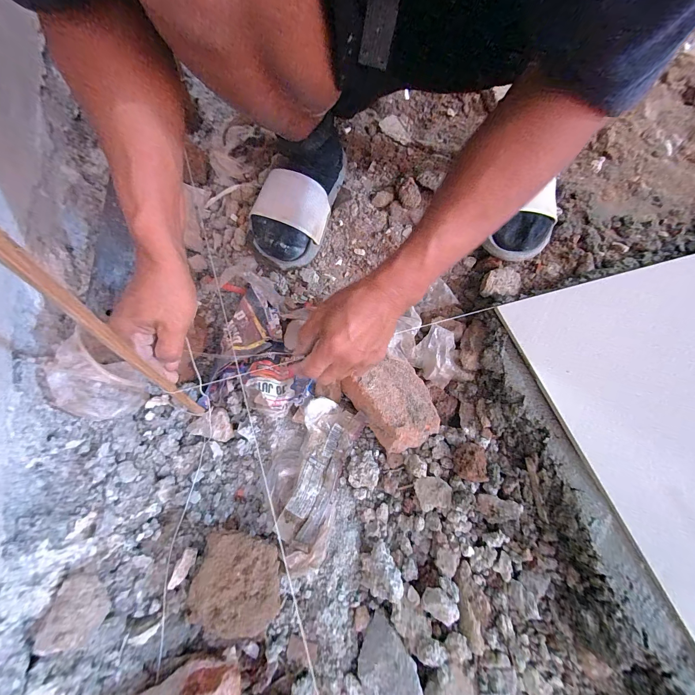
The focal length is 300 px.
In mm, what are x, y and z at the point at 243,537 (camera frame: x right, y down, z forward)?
(-98, 179, 285)

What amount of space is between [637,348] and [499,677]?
3.145 ft

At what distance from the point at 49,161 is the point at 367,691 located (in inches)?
30.12

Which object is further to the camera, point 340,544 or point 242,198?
point 242,198

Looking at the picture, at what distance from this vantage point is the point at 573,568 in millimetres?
285

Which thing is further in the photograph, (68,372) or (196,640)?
(68,372)

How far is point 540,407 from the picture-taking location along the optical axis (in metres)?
0.333

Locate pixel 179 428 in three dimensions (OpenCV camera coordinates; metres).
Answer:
(-0.216, 0.104, 0.388)

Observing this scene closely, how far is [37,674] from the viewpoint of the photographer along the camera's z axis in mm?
240

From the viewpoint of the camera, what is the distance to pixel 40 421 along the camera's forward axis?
1.038 ft

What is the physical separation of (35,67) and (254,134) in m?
0.353

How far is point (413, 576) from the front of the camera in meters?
0.302

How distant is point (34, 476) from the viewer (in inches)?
11.54

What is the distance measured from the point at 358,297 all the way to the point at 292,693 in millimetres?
357

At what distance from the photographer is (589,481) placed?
0.991 ft

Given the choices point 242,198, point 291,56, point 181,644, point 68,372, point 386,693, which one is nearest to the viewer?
point 291,56

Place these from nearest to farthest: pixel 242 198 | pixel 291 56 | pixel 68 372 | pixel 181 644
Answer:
pixel 291 56
pixel 181 644
pixel 68 372
pixel 242 198

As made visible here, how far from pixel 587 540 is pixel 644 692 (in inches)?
4.46

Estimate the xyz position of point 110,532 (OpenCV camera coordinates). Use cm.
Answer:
(-24.2, 18.9, 30.8)

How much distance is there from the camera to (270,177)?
0.442m

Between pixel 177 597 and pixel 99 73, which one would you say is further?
pixel 177 597

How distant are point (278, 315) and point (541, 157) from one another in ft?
1.026

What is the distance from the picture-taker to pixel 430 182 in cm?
48.4
